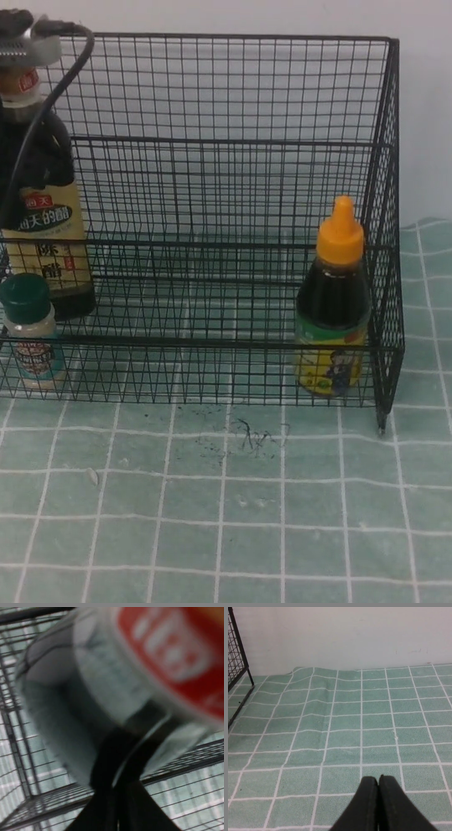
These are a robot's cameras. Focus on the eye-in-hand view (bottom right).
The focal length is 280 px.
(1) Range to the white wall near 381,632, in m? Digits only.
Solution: 0.553
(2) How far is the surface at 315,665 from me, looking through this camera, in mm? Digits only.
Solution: 604
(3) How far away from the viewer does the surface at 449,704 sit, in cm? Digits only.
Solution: 45.6
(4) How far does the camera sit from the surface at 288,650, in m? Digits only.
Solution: 0.585
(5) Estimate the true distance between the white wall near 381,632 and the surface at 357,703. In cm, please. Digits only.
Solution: 16.6
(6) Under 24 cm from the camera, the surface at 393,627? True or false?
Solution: false
